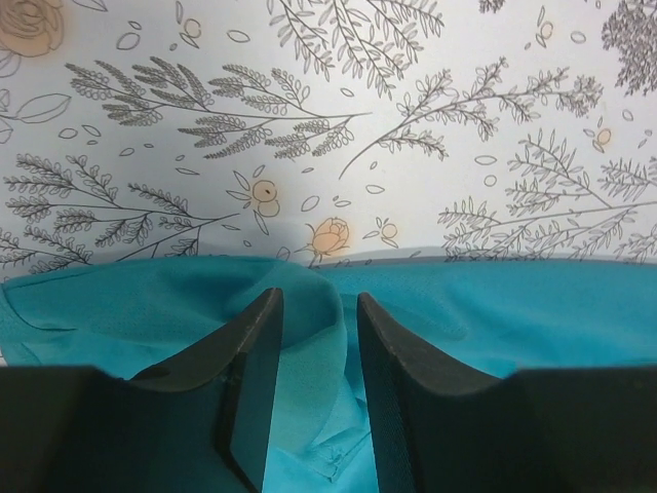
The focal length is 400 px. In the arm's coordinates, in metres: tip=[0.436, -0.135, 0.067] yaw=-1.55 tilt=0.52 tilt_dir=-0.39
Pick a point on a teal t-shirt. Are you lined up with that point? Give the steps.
Teal t-shirt: at (513, 308)
Spot straight below the gripper: (300, 260)
Offset right in the picture: about 0.109 m
Offset up in the picture: about -0.033 m
Picture right, in the arm's axes = (cos(yaw), sin(yaw)) = (cos(-1.55), sin(-1.55)) = (0.021, -1.000)
Picture up, in the arm's axes = (-sin(yaw), cos(yaw)) = (1.000, 0.021)
Move = offset right * picture right + offset up * picture up = 0.109 * (0.021, -1.000) + (-0.033) * (1.000, 0.021) = (-0.031, -0.110) m
Goal = tip + move = (0.436, -0.135) + (-0.031, -0.110) = (0.405, -0.245) m
Distance to move = sqrt((-0.031)^2 + (-0.110)^2) = 0.114 m
Lined up (within 0.02 m)? 0.114 >= 0.02, so no
